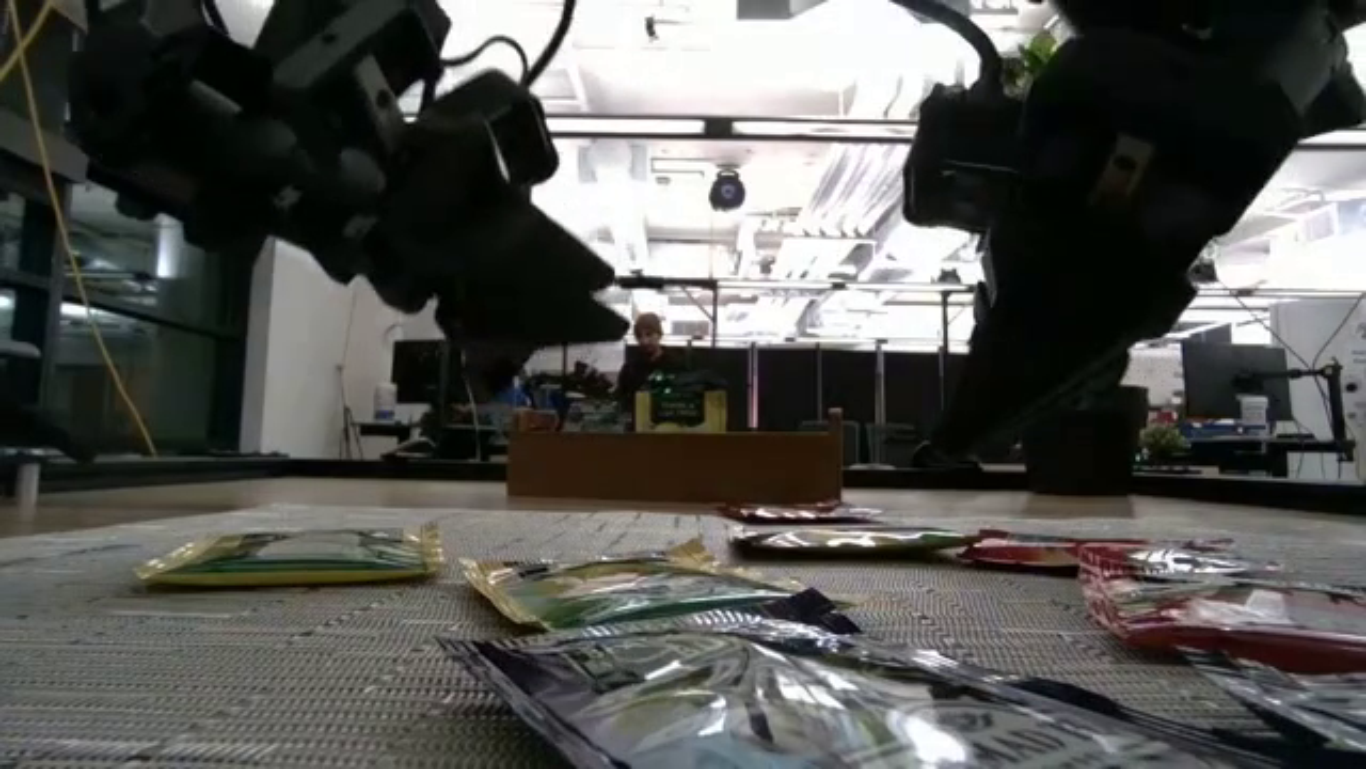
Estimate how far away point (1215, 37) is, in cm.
24.7
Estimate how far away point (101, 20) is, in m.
0.333
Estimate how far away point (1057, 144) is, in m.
0.245
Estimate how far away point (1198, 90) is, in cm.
16.9
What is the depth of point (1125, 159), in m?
0.196
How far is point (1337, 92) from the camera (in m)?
0.263
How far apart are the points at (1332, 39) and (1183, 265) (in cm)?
10.1
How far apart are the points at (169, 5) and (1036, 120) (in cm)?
39.6
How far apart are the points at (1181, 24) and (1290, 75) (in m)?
0.127
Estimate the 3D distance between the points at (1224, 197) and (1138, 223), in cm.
5.3
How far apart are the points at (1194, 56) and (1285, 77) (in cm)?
2.0
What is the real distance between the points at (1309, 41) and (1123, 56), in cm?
12.9
